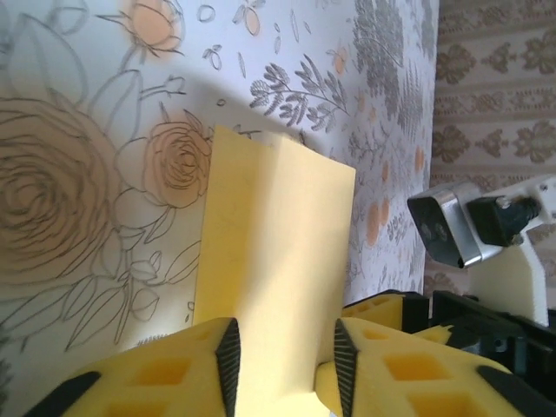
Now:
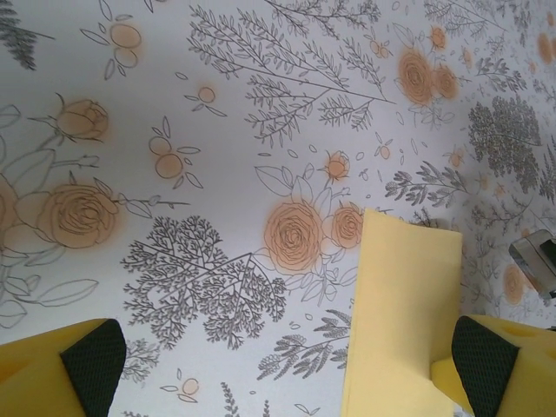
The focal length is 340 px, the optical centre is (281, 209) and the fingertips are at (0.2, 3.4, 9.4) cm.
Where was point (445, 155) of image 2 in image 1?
[329, 52]
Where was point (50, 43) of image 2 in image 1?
out of view
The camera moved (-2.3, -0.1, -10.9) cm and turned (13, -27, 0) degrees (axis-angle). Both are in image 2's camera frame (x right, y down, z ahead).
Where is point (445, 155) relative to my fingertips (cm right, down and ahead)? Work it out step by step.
In image 1: (329, 52)
Lens distortion: small
With the camera's turn undone = (329, 52) rotated by (-13, 27, 0) degrees = (507, 118)
Shift in x = 507 - 445 = 62 px
Pixels from centre = 507 - 281 = 226 px
Depth = (focal length · move right - pixels from centre · move ahead) / shift = (340 · (-2.3) - 226 · (-10.9)) / 62 = (-782 - (-2463.4)) / 62 = 1681.4 / 62 = 27.1 cm
Right of the camera = (x - centre x) · depth / focal length = (445 - 281) · 27.1 / 340 = 13.1 cm
Down from the camera = (y - centre y) · depth / focal length = (155 - 209) · 27.1 / 340 = -4.3 cm
Offset = (right, down, depth) - fingertips = (13.1, -4.3, 27.1) - (0.2, 3.4, 9.4) = (12.9, -7.7, 17.7) cm
Would closing now pinch that exact spot? no
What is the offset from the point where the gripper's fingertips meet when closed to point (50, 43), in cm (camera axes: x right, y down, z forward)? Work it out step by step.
In image 1: out of view, so can't triangulate
Depth by eye ≈ 13.6 cm
Right of the camera = (x - centre x) · depth / focal length = (50 - 281) · 13.6 / 340 = -9.2 cm
Down from the camera = (y - centre y) · depth / focal length = (43 - 209) · 13.6 / 340 = -6.6 cm
Offset = (right, down, depth) - fingertips = (-9.2, -6.6, 13.6) - (0.2, 3.4, 9.4) = (-9.4, -10.0, 4.2) cm
Would closing now pinch that exact spot? no
